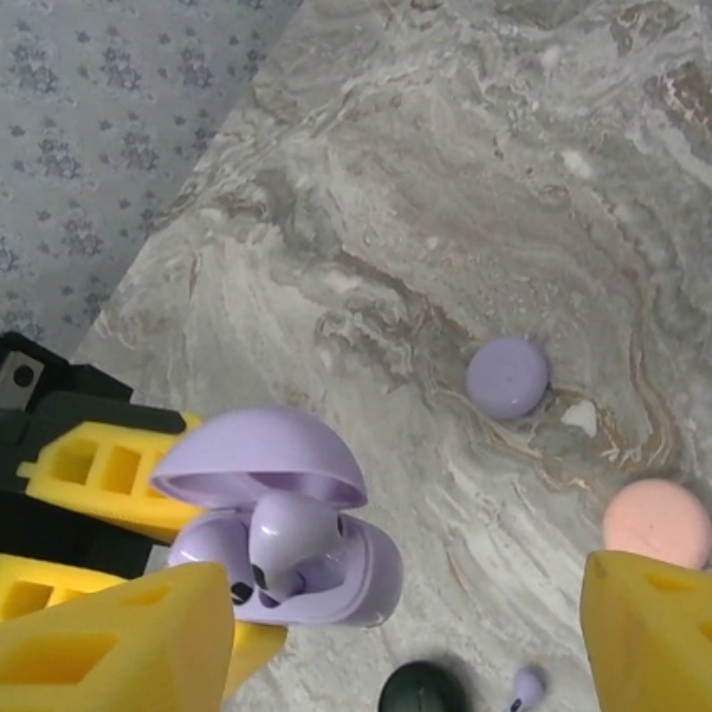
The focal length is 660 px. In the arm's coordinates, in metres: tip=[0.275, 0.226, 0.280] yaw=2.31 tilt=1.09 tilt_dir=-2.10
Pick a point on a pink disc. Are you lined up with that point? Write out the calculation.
Pink disc: at (657, 524)
Spot straight below the gripper: (704, 686)
Gap right in the picture ≈ -0.002 m
Gap up in the picture ≈ 0.066 m
Picture right, in the arm's axes = (cos(yaw), sin(yaw)) = (cos(2.31), sin(2.31)) = (-0.674, 0.739)
Picture up, in the arm's axes = (-sin(yaw), cos(yaw)) = (-0.739, -0.674)
Move = gap right × picture right + gap up × picture up = -0.002 × (-0.674, 0.739) + 0.066 × (-0.739, -0.674) = (-0.047, -0.046) m
New position = tip + move = (0.275, 0.226) + (-0.047, -0.046) = (0.228, 0.180) m
Distance to move = √((-0.047)² + (-0.046)²) = 0.066 m
Lined up (within 0.02 m)? 0.066 ≥ 0.02, so no
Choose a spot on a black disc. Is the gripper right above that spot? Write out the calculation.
Black disc: at (422, 711)
Spot straight below the gripper: (704, 686)
Gap right in the picture ≈ -0.131 m
Gap up in the picture ≈ -0.006 m
Picture right, in the arm's axes = (cos(yaw), sin(yaw)) = (cos(2.31), sin(2.31)) = (-0.674, 0.739)
Picture up, in the arm's axes = (-sin(yaw), cos(yaw)) = (-0.739, -0.674)
Move = gap right × picture right + gap up × picture up = -0.131 × (-0.674, 0.739) + (-0.006) × (-0.739, -0.674) = (0.093, -0.093) m
New position = tip + move = (0.275, 0.226) + (0.093, -0.093) = (0.368, 0.133) m
Distance to move = √(0.093² + (-0.093)²) = 0.132 m
Lined up (within 0.02 m)? 0.132 ≥ 0.02, so no
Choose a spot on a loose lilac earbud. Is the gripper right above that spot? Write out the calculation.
Loose lilac earbud: at (524, 696)
Spot straight below the gripper: (704, 686)
Gap right in the picture ≈ -0.082 m
Gap up in the picture ≈ -0.001 m
Picture right, in the arm's axes = (cos(yaw), sin(yaw)) = (cos(2.31), sin(2.31)) = (-0.674, 0.739)
Picture up, in the arm's axes = (-sin(yaw), cos(yaw)) = (-0.739, -0.674)
Move = gap right × picture right + gap up × picture up = -0.082 × (-0.674, 0.739) + (-0.001) × (-0.739, -0.674) = (0.056, -0.060) m
New position = tip + move = (0.275, 0.226) + (0.056, -0.060) = (0.331, 0.166) m
Distance to move = √(0.056² + (-0.060)²) = 0.082 m
Lined up (within 0.02 m)? 0.082 ≥ 0.02, so no
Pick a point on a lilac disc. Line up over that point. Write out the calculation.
Lilac disc: at (509, 378)
Spot straight below the gripper: (704, 686)
Gap right in the picture ≈ -0.064 m
Gap up in the picture ≈ 0.160 m
Picture right, in the arm's axes = (cos(yaw), sin(yaw)) = (cos(2.31), sin(2.31)) = (-0.674, 0.739)
Picture up, in the arm's axes = (-sin(yaw), cos(yaw)) = (-0.739, -0.674)
Move = gap right × picture right + gap up × picture up = -0.064 × (-0.674, 0.739) + 0.160 × (-0.739, -0.674) = (-0.075, -0.155) m
New position = tip + move = (0.275, 0.226) + (-0.075, -0.155) = (0.200, 0.071) m
Distance to move = √((-0.075)² + (-0.155)²) = 0.172 m
Lined up to begin with (within 0.02 m)? 0.172 ≥ 0.02, so no
